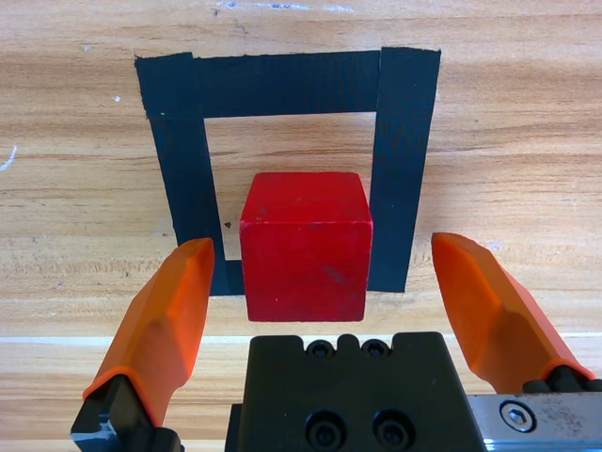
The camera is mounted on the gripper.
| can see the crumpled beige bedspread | no |
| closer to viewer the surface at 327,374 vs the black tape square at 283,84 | the surface at 327,374 |
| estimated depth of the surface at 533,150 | 137 millimetres |
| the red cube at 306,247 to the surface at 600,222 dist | 131 millimetres |
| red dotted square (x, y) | not in view |
